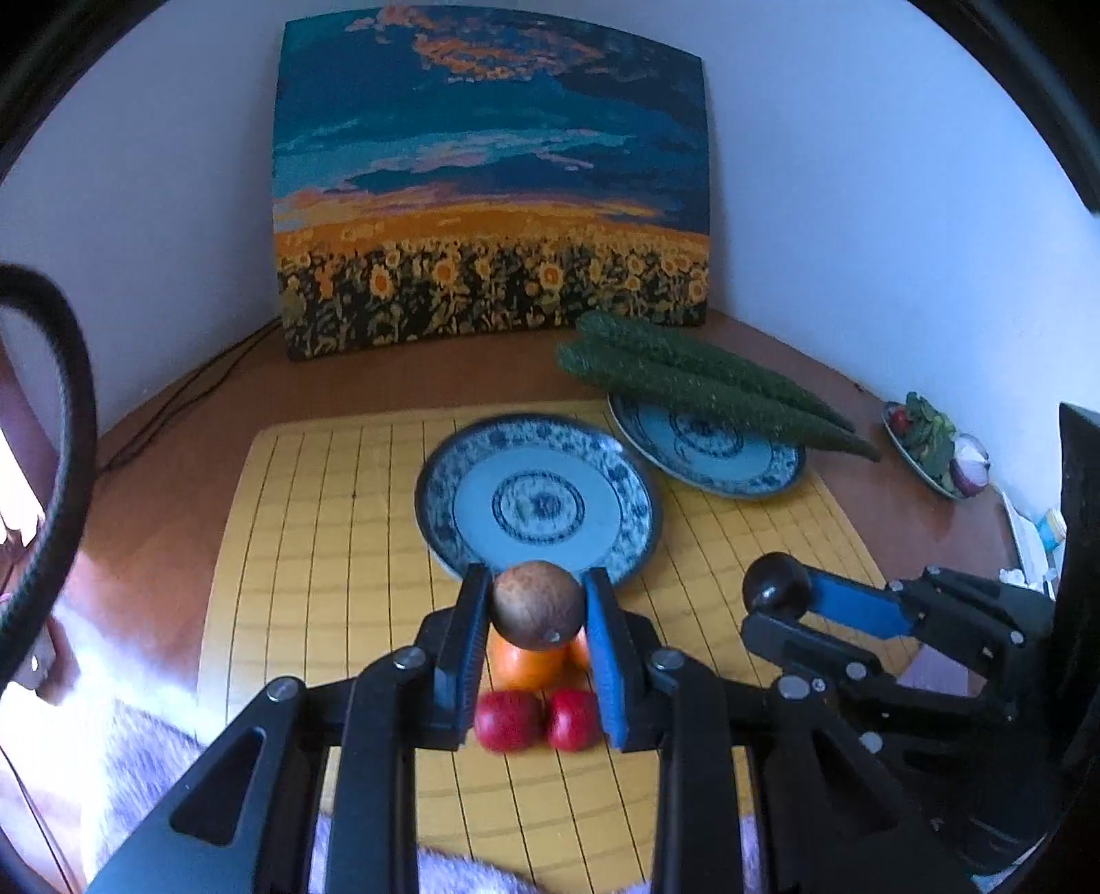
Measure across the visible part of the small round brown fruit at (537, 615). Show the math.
Real span ≈ 2.4 cm
Edge pixels: (537, 560), (537, 650)
Span in the image = 650 − 560 = 90 px
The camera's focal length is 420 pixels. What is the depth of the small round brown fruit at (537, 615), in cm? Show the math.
Distance from the camera = focal length × real span ÷ span in the image = 420 × 2.4 ÷ 90 = 11.2 cm
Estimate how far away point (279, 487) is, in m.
0.25
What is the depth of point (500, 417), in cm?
29.5
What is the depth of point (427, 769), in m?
0.15
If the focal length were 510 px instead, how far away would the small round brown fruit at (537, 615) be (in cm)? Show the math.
Distance from the camera = focal length × real span ÷ span in the image = 510 × 2.4 ÷ 90 = 13.6 cm
